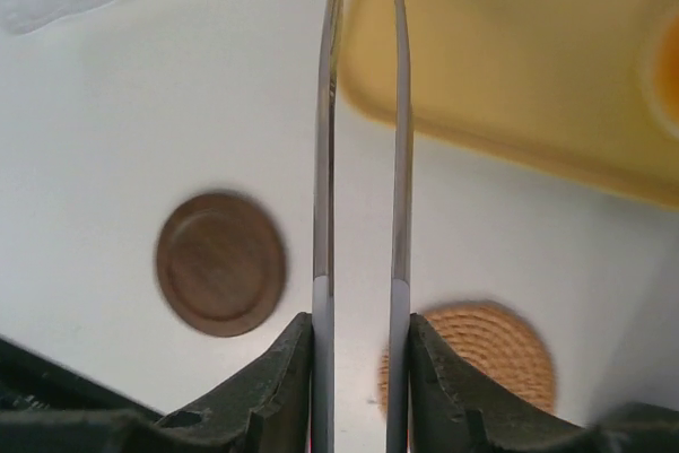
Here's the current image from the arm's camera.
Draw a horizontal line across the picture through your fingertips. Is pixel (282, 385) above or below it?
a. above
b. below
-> b.
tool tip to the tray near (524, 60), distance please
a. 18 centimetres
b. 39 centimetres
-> a.
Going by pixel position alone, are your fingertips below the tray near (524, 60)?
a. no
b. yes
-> b.
